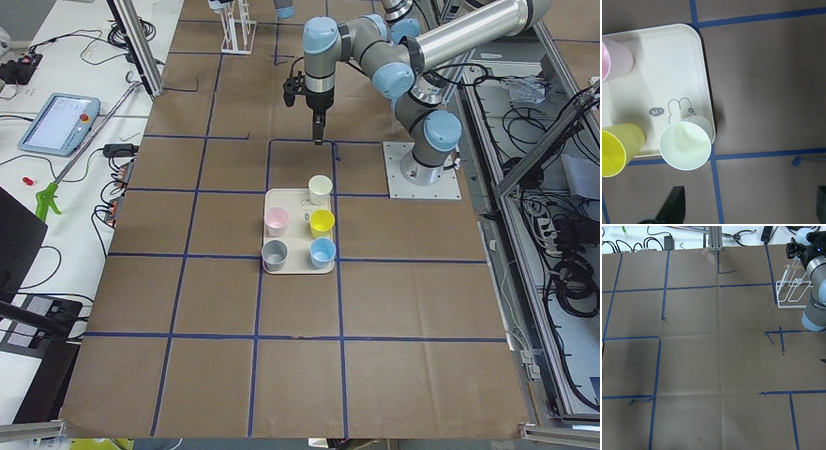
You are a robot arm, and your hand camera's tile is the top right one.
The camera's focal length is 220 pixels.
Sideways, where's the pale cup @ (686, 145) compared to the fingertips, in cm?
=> Left: 10.0 cm.
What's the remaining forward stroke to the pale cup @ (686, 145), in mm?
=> About 219 mm.
